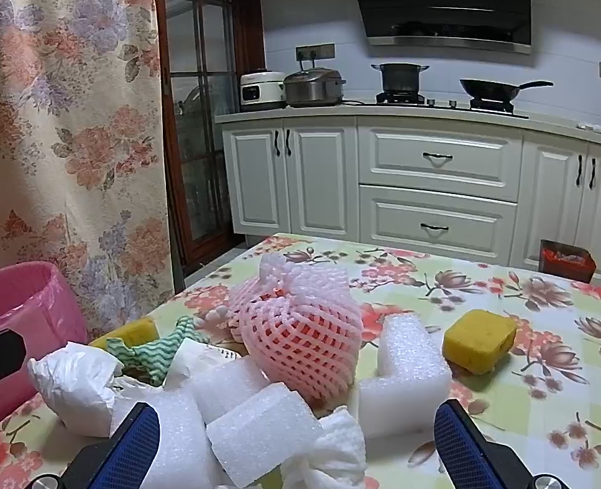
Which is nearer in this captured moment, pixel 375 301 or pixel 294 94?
pixel 375 301

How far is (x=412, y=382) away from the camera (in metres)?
0.22

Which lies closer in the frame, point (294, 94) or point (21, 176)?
point (21, 176)

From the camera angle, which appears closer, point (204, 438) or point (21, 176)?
point (204, 438)

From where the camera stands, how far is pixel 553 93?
161.8 centimetres

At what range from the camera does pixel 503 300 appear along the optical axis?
39.9 centimetres

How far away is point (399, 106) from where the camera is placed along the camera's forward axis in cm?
156.0

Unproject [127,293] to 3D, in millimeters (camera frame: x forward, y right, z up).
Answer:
(685, -336, -87)

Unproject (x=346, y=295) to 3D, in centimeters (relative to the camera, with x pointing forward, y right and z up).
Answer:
(26.9, 3.3, -3.6)

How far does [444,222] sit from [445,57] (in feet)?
3.21

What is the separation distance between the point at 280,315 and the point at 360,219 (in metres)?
1.64

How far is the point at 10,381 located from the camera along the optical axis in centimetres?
27.4

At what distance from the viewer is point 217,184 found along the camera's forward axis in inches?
92.53

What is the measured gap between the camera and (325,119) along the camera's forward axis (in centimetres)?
175.2

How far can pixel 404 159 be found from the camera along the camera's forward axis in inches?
64.76

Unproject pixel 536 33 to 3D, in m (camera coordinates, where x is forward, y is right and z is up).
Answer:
(1.548, 1.237, 1.198)

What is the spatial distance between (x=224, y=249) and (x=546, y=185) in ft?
5.85

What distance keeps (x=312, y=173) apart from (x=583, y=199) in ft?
4.18

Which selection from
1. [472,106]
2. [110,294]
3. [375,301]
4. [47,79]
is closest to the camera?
[375,301]

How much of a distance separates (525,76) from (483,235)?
0.97m

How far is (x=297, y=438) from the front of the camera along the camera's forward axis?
6.69 inches

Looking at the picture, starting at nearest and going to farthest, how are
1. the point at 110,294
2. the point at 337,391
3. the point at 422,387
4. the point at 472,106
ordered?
the point at 422,387, the point at 337,391, the point at 110,294, the point at 472,106

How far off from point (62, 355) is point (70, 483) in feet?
0.72
